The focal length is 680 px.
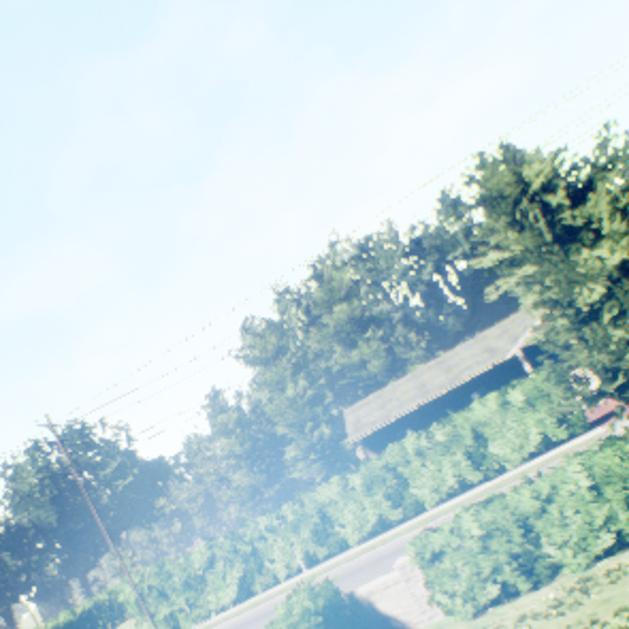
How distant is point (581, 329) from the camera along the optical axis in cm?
1283

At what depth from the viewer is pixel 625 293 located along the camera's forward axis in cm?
1183

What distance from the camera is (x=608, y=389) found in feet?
39.3

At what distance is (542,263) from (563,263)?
0.37m

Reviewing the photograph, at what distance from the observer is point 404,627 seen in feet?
43.3

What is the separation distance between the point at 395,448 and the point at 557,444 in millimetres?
6785

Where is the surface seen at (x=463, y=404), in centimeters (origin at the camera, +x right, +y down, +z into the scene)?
(897, 590, 4326)

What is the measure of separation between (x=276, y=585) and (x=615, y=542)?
2088 cm

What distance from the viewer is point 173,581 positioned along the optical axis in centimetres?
3034

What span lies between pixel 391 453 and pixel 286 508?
5.28 metres

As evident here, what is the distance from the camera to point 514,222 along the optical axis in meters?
13.1

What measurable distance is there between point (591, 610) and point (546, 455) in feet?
67.9

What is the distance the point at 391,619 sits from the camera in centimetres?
1326

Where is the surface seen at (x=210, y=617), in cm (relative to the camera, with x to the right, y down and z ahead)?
(-508, 1480, 3077)

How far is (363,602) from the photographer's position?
1339 cm

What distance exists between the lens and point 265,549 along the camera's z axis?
2973 cm

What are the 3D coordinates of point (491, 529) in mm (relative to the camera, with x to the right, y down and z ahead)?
(3381, 4241, 13154)
